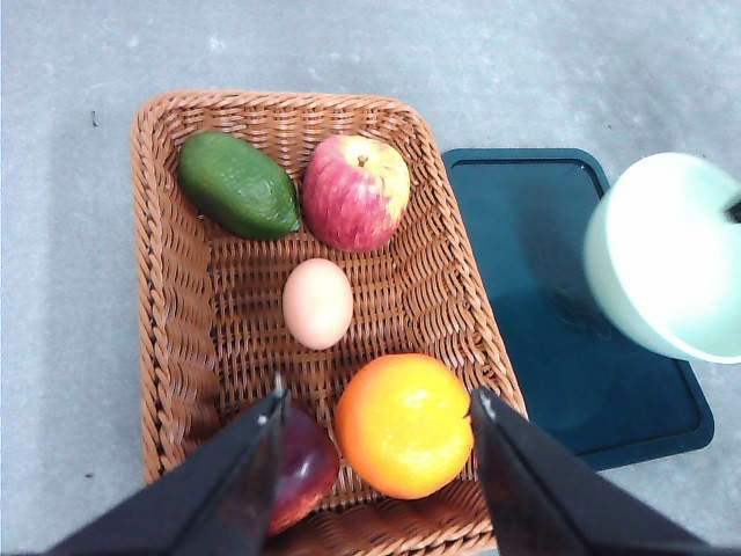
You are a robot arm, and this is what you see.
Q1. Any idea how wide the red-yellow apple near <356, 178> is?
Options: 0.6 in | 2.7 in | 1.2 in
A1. 2.7 in

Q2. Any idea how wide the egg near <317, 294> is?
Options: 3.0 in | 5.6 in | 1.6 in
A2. 1.6 in

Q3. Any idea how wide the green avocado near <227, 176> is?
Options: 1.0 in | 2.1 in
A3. 2.1 in

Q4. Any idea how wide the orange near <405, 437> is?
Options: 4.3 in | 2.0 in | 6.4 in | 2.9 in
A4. 2.9 in

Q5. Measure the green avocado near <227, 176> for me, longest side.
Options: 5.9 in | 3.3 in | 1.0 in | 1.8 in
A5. 3.3 in

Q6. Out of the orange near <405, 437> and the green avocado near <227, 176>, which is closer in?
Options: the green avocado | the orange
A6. the orange

